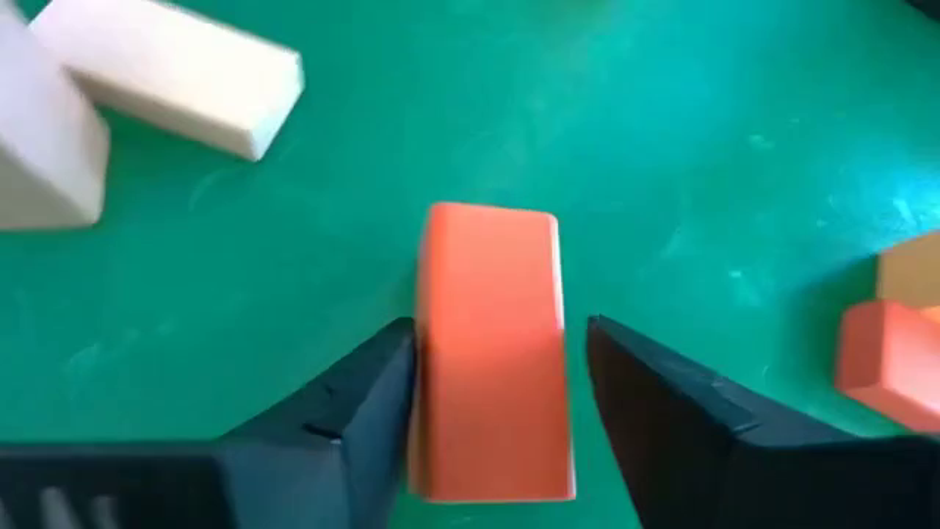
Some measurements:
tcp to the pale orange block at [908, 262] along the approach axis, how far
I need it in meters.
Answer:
approximately 0.044 m
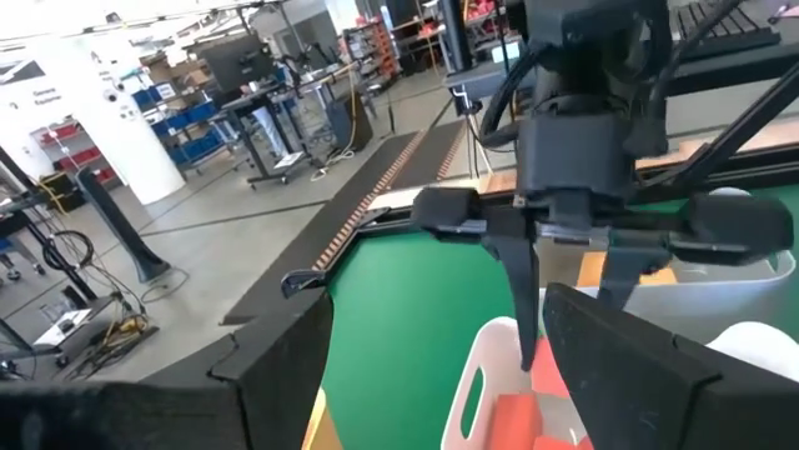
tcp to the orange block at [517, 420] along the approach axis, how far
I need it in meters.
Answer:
approximately 0.157 m
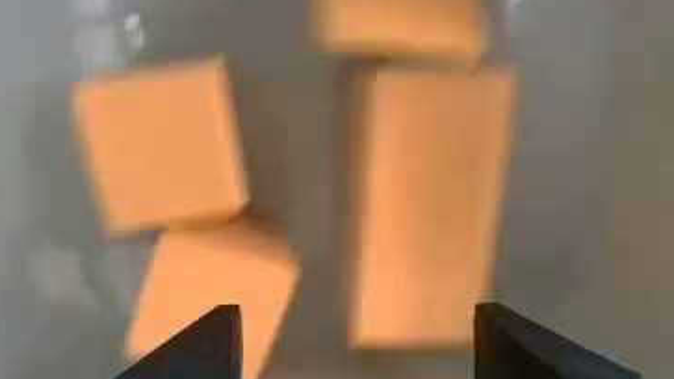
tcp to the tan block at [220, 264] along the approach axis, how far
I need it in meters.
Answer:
approximately 0.011 m
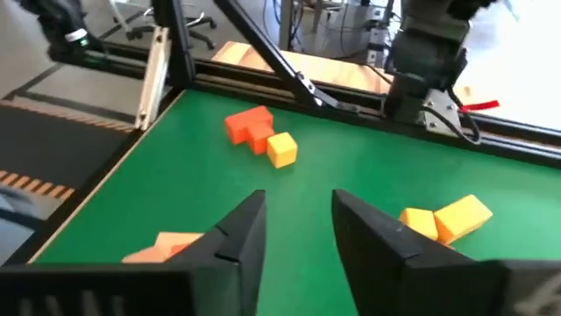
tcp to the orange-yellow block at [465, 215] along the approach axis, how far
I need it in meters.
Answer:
approximately 0.162 m
